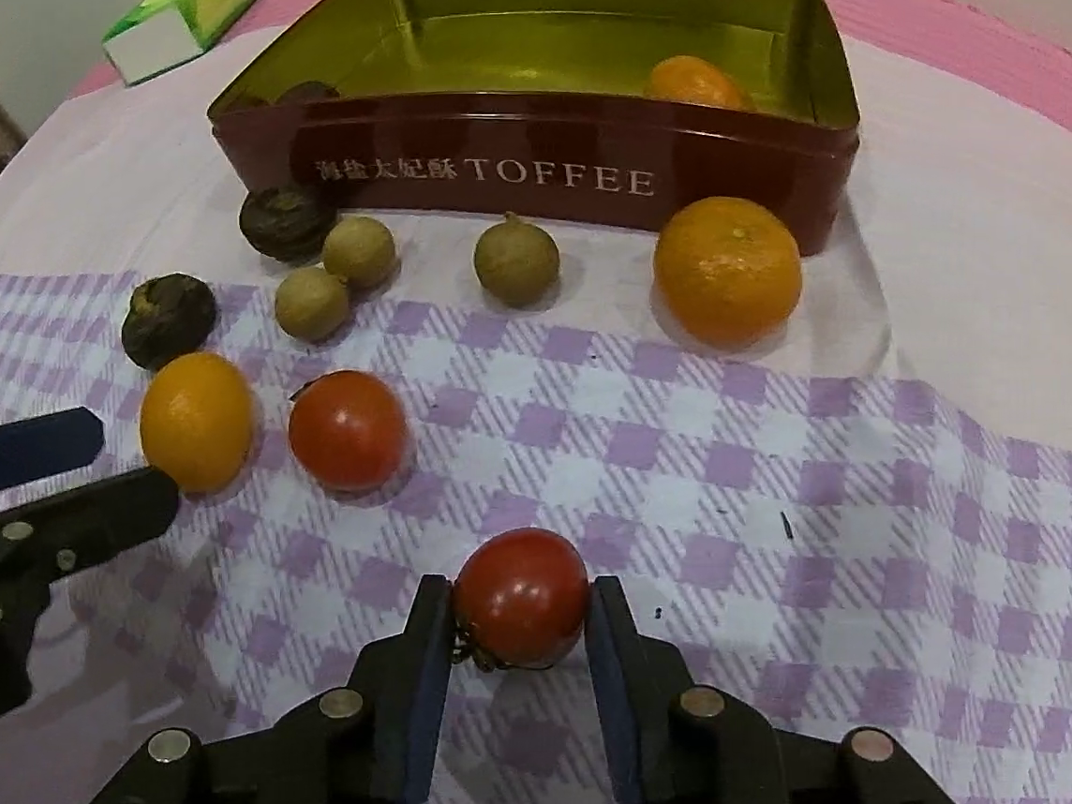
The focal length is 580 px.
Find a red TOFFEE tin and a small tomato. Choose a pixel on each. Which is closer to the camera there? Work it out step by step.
Red TOFFEE tin: at (522, 171), depth: about 16.8 cm
Small tomato: at (522, 597), depth: about 10.8 cm
Compare the depths: 10.8 < 16.8
Answer: small tomato
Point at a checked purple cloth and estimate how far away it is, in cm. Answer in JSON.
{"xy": [897, 513], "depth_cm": 11.7}
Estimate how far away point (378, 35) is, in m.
0.262
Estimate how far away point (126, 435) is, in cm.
17.7
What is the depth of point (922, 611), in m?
0.104
